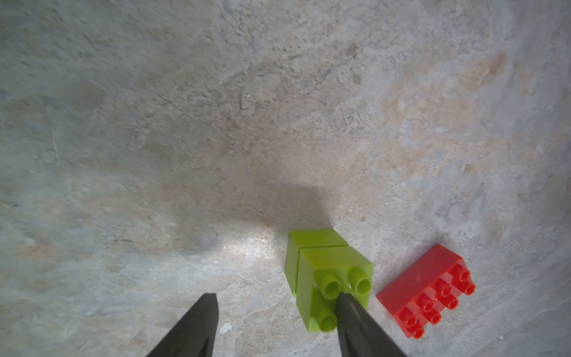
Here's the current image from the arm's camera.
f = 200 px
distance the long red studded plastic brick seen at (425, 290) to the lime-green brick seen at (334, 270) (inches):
3.8
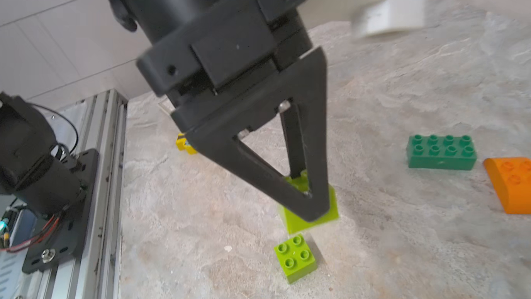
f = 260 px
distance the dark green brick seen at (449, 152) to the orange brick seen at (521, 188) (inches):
2.7
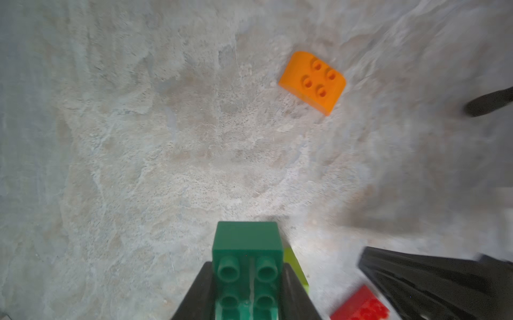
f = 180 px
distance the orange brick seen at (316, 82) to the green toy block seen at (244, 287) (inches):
6.5
